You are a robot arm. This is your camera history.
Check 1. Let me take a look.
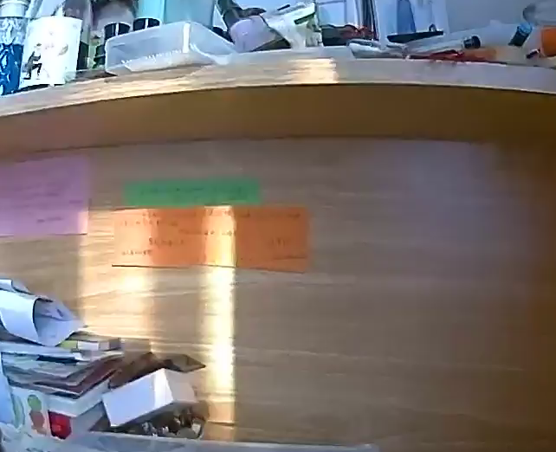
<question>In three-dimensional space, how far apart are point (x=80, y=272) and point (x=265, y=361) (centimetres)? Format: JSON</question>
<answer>{"answer_cm": 23}</answer>
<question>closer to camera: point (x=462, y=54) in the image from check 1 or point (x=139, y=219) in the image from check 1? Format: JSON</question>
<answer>{"answer": "point (x=462, y=54) in the image from check 1"}</answer>
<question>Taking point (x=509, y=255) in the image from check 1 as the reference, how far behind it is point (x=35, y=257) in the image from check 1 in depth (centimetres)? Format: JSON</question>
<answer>{"answer_cm": 10}</answer>
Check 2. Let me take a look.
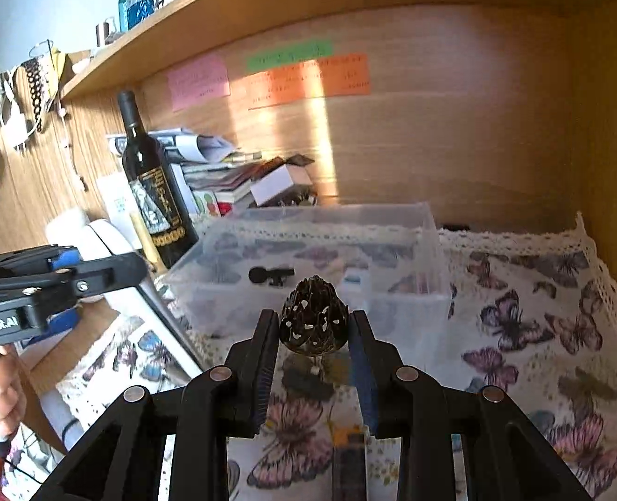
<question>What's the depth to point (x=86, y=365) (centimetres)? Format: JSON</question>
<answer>{"answer_cm": 25}</answer>
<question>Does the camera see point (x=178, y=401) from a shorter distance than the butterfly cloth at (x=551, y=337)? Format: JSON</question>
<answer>{"answer": true}</answer>
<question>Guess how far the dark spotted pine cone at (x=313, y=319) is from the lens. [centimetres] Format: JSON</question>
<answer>{"answer_cm": 11}</answer>
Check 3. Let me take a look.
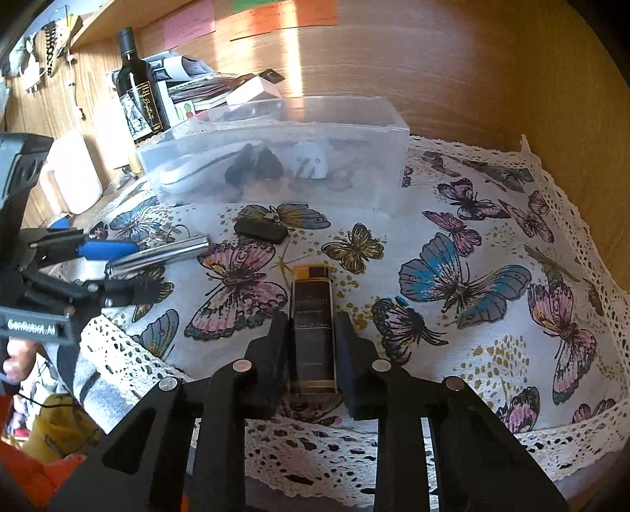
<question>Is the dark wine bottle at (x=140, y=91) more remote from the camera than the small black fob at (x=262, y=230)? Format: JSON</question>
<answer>{"answer": true}</answer>
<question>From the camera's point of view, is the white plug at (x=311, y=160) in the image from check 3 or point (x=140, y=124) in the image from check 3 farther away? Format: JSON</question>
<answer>{"answer": "point (x=140, y=124) in the image from check 3"}</answer>
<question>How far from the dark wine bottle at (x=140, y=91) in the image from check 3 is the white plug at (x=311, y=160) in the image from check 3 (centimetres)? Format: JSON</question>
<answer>{"answer_cm": 33}</answer>
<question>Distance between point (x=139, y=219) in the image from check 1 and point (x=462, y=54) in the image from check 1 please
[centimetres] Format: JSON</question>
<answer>{"answer_cm": 37}</answer>
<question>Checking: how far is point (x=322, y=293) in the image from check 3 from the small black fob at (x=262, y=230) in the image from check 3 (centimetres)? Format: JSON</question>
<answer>{"answer_cm": 8}</answer>
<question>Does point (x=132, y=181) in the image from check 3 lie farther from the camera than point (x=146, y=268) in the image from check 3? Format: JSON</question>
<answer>{"answer": true}</answer>
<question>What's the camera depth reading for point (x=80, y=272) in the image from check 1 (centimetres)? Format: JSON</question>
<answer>{"answer_cm": 56}</answer>
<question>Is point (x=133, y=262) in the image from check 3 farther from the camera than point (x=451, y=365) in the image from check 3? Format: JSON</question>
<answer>{"answer": true}</answer>
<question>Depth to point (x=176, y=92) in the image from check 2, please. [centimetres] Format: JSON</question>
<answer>{"answer_cm": 46}</answer>
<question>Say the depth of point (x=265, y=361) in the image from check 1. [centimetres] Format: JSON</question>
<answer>{"answer_cm": 52}</answer>
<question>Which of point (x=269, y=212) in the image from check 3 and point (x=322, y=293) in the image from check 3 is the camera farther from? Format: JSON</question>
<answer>{"answer": "point (x=269, y=212) in the image from check 3"}</answer>
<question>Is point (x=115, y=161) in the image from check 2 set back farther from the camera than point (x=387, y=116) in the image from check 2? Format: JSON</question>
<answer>{"answer": true}</answer>
